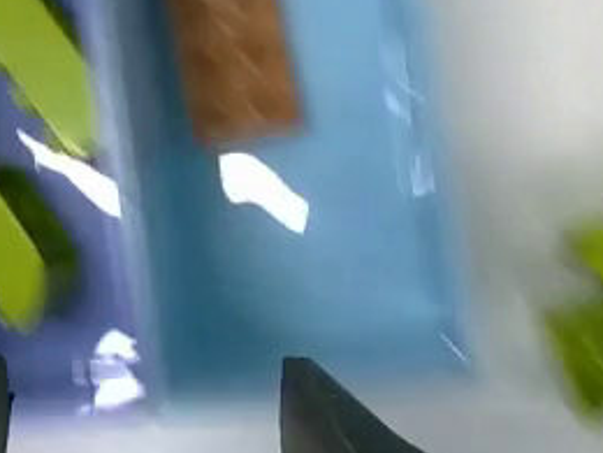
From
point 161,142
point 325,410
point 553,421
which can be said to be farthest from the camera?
point 553,421

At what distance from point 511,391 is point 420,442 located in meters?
0.03

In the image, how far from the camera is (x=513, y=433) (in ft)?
0.89

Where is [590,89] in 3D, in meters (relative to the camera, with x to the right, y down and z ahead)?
(0.081, -0.038, 0.272)

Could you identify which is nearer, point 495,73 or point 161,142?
point 161,142

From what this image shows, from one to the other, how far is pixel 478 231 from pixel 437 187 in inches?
0.92

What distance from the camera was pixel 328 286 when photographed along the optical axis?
27.2 cm

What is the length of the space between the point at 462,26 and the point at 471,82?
1.6 cm

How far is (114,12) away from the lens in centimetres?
21.4

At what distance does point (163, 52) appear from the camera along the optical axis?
0.855 feet

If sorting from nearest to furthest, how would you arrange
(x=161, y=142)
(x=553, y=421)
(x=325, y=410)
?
(x=325, y=410)
(x=161, y=142)
(x=553, y=421)

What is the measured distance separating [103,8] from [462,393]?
0.493ft

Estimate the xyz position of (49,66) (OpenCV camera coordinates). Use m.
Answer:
(-0.069, -0.044, 0.245)

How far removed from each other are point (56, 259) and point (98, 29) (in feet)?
0.25

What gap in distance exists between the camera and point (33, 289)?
246mm

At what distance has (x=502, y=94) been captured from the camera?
10.76 inches

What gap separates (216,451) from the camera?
0.28 meters

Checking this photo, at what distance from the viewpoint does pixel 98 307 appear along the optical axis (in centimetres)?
27.6

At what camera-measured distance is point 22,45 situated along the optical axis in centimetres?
24.6

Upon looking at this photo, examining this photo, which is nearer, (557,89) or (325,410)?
(325,410)

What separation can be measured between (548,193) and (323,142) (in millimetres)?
66

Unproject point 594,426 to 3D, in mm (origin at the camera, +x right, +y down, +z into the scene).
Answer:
(83, 57, 270)
